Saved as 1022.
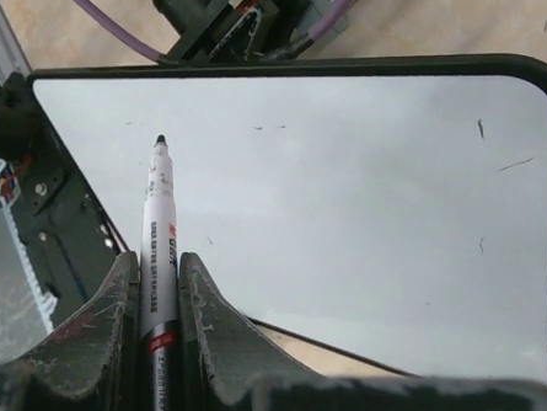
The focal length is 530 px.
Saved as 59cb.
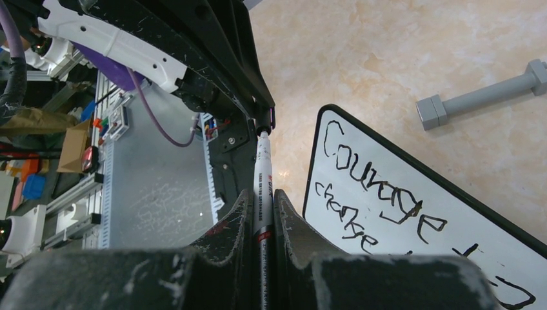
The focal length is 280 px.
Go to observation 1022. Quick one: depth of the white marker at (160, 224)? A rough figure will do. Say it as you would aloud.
Fourteen centimetres
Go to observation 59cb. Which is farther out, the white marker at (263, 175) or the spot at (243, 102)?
The spot at (243, 102)
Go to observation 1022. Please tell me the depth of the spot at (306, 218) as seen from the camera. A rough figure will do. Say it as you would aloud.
Twenty-seven centimetres
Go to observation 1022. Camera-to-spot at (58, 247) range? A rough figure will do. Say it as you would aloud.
Fifty-five centimetres
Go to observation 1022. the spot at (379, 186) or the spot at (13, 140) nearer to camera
The spot at (379, 186)
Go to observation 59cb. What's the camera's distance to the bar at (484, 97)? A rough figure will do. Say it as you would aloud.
Thirty-four centimetres
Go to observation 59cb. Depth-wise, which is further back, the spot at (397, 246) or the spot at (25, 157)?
The spot at (25, 157)
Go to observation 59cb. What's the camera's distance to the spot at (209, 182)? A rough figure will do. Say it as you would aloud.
Fifty-seven centimetres
